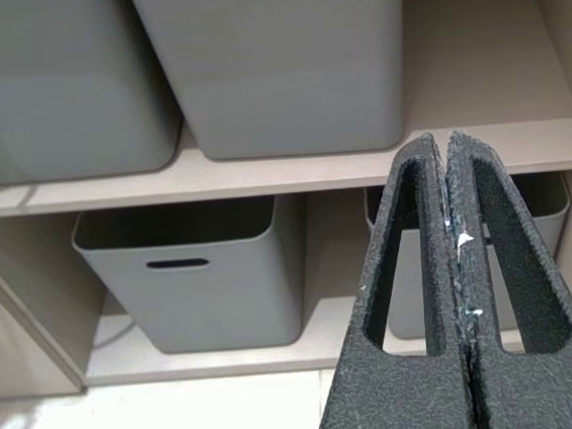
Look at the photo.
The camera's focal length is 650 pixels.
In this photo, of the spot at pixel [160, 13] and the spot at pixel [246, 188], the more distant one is the spot at pixel [246, 188].
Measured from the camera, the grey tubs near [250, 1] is 57.2 cm away.
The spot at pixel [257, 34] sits 60.1 cm from the camera.
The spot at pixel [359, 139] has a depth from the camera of 70.9 cm.
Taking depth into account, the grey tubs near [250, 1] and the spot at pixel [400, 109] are 20.1 cm apart.
